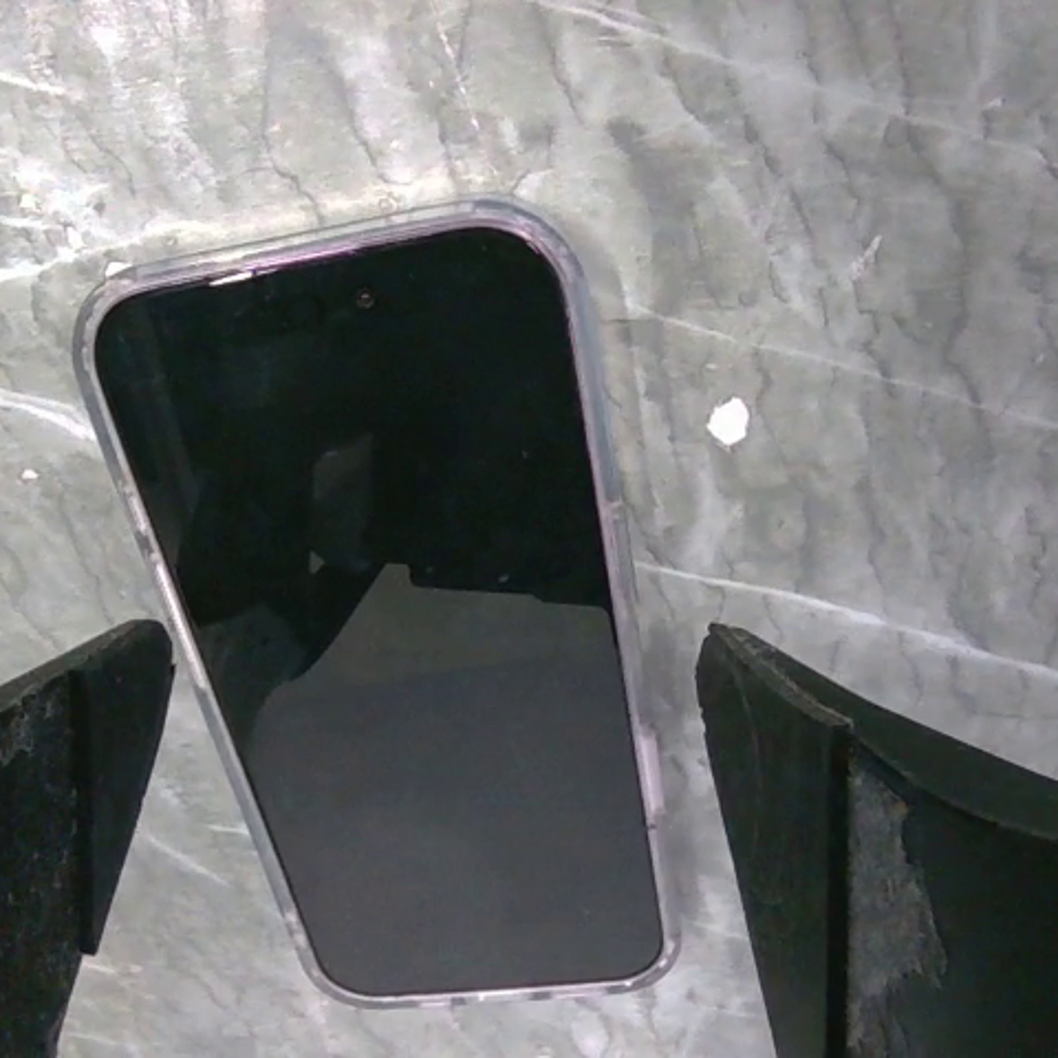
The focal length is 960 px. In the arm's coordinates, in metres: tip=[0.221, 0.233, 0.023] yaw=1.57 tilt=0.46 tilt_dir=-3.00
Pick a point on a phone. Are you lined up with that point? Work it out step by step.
Phone: pixel (344, 386)
Where the gripper would land: (439, 614)
Gap right in the picture: about -0.013 m
Gap up in the picture: about 0.039 m
Picture right, in the arm's axes = (cos(yaw), sin(yaw)) = (cos(1.57), sin(1.57)) = (0.001, 1.000)
Picture up, in the arm's axes = (-sin(yaw), cos(yaw)) = (-1.000, 0.001)
Move = gap right * picture right + gap up * picture up = -0.013 * (0.001, 1.000) + 0.039 * (-1.000, 0.001) = (-0.039, -0.013) m
Target = tip + move = (0.221, 0.233) + (-0.039, -0.013) = (0.182, 0.220) m
Distance to move = sqrt((-0.039)^2 + (-0.013)^2) = 0.041 m
Lined up (within 0.02 m)? 0.041 >= 0.02, so no
